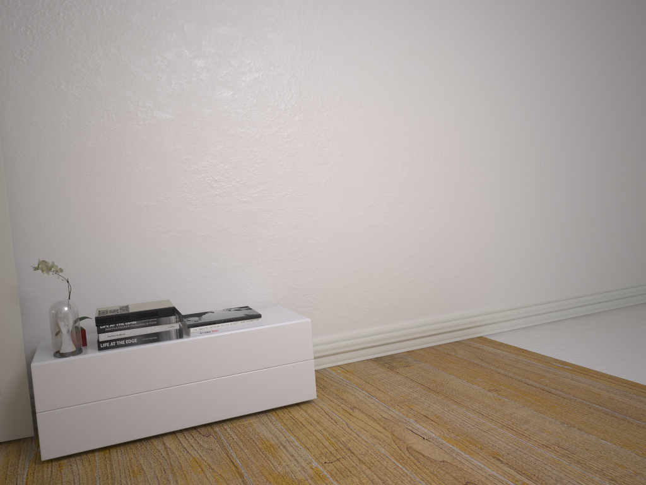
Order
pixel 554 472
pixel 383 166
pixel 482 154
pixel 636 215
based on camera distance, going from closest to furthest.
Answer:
pixel 554 472 < pixel 383 166 < pixel 482 154 < pixel 636 215

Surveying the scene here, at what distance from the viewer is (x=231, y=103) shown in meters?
3.04

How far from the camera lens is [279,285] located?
3199 millimetres

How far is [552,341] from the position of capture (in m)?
3.61

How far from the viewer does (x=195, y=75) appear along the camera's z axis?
295 cm

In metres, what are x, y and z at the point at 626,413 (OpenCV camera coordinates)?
(1.20, 0.73, 2.38)

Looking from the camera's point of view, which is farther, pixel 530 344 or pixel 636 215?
pixel 636 215

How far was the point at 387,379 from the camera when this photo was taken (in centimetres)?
305

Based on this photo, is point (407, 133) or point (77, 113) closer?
point (77, 113)

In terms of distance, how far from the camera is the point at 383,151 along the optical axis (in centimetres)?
345

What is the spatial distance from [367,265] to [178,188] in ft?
3.95

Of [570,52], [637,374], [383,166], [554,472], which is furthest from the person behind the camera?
[570,52]

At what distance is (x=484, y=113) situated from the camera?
12.3ft

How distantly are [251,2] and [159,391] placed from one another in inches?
81.8

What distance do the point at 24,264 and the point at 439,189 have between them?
7.85 ft

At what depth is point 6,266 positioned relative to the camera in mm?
2477

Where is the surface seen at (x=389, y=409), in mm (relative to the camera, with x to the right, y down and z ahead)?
(207, 777, 2613)

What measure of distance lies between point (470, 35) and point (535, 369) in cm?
217

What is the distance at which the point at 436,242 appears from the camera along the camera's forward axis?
3.64 metres

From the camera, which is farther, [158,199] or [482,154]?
[482,154]

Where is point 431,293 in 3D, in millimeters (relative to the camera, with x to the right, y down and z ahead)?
(559, 331, 3639)

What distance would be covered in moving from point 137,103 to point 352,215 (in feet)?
4.37

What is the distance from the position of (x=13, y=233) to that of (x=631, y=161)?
4.23m
